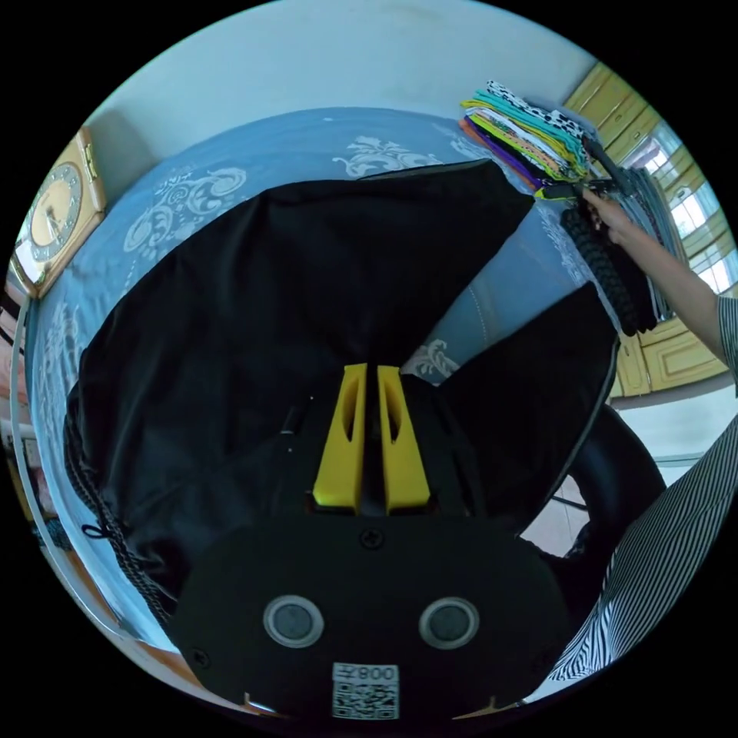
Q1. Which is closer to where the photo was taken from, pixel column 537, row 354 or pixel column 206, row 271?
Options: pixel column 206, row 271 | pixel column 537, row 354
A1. pixel column 206, row 271

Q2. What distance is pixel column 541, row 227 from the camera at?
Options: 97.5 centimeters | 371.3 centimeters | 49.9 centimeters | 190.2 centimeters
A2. 49.9 centimeters

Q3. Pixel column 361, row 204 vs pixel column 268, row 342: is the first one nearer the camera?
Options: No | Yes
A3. No

